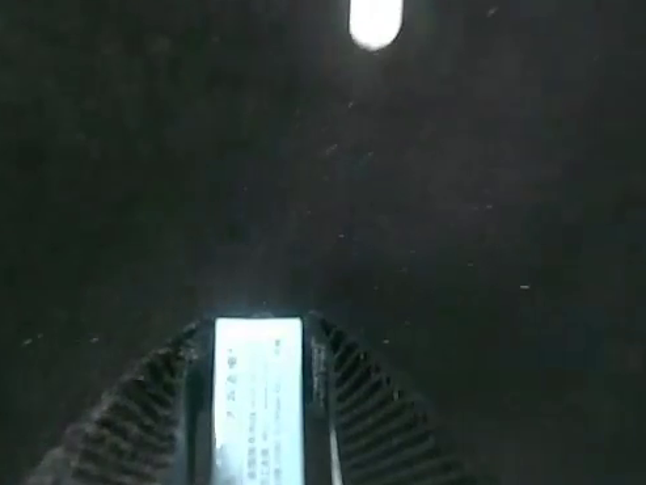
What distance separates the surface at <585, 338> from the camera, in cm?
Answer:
15.3 cm.
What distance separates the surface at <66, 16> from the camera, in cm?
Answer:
13.8 cm.
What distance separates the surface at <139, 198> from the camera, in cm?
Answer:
14.1 cm.
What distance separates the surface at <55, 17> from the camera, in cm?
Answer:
13.8 cm.
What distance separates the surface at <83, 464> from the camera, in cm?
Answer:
8.7 cm.
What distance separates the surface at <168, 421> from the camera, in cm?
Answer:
9.7 cm.
